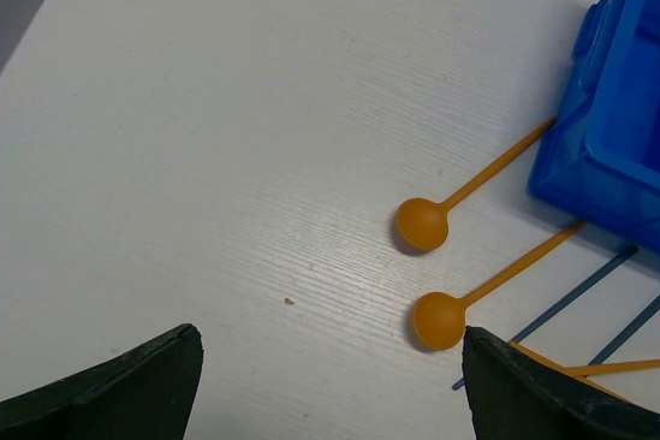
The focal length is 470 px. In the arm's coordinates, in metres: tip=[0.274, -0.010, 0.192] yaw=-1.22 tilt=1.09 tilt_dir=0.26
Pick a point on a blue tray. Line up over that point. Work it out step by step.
Blue tray: at (626, 117)
Going straight down, the gripper lands at: (296, 358)
Error right in the image ≈ 0.267 m
Error up in the image ≈ 0.198 m
Image right, in the arm's axes = (cos(yaw), sin(yaw)) = (cos(-1.22), sin(-1.22)) = (0.344, -0.939)
Image up, in the arm's axes = (-sin(yaw), cos(yaw)) = (0.939, 0.344)
Move = error right · image right + error up · image up = 0.267 · (0.344, -0.939) + 0.198 · (0.939, 0.344) = (0.278, -0.183) m
Goal = tip + move = (0.274, -0.010) + (0.278, -0.183) = (0.552, -0.193) m
Length of the move = √(0.278² + (-0.183)²) = 0.333 m
Lined up already (within 0.02 m)? 0.333 ≥ 0.02, so no
